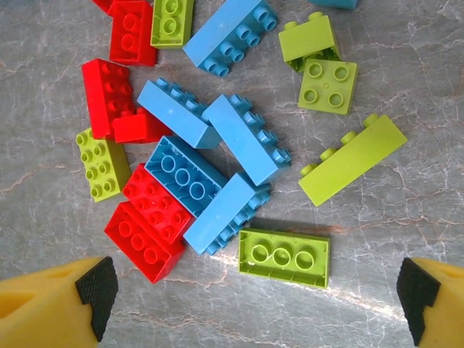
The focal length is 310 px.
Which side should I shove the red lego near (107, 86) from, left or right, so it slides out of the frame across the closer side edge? right
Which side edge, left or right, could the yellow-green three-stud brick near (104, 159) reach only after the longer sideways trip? right
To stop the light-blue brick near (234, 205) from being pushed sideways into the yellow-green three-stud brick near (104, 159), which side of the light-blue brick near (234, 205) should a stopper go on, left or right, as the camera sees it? left
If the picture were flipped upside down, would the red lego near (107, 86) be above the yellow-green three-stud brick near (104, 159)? no
